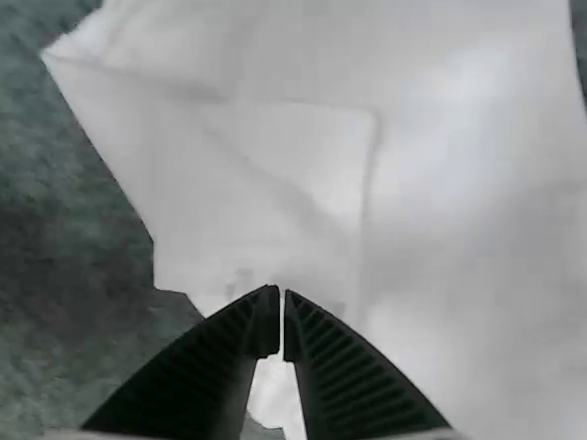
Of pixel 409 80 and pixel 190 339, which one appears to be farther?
pixel 409 80

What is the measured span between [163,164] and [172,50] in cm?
3.6

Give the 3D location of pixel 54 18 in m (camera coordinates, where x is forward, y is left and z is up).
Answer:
(0.135, 0.069, 0.058)

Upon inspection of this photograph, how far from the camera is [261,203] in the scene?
0.510 feet

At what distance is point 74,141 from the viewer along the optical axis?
0.15 meters

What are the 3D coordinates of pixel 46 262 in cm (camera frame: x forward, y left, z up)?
(17.4, 9.2, -1.6)

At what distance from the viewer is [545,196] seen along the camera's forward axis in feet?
0.49

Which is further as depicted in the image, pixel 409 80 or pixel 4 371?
pixel 4 371

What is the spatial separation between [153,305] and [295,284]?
0.194 feet

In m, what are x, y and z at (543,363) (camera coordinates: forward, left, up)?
(0.183, -0.103, -0.059)

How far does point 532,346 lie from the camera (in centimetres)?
17.9

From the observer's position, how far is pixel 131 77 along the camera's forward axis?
13.9cm

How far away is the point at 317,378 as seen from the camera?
0.10m

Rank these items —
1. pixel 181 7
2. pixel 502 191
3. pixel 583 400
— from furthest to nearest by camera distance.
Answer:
pixel 583 400, pixel 502 191, pixel 181 7

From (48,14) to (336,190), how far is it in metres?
0.10

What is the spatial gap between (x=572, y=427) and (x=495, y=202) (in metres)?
0.12

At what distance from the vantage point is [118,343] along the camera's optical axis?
7.47 inches

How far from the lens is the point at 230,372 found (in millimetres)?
98

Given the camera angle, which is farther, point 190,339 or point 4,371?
point 4,371

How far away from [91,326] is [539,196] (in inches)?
6.92

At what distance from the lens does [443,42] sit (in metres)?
0.13

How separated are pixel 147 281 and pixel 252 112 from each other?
0.08 meters

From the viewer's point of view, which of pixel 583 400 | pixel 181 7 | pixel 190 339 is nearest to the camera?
pixel 190 339
